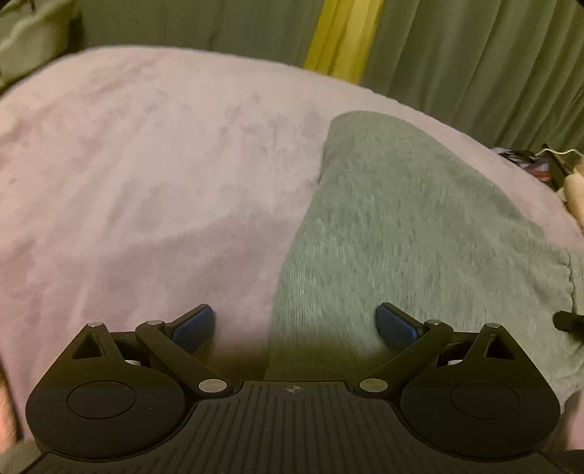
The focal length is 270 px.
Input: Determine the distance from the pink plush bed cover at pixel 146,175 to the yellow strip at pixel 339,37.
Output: 0.953 meters.
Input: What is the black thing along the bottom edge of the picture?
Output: a two-fingered robot gripper
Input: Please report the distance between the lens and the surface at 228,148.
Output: 0.241 meters.
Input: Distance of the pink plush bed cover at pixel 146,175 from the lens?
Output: 0.204 meters.
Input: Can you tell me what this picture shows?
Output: A black gripper is in front of a greenish-grey cloth with some wrinkles, lying on a pale pink soft surface.
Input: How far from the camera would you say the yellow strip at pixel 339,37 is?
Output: 0.784 meters.
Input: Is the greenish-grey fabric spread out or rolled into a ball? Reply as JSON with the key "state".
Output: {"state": "spread out"}
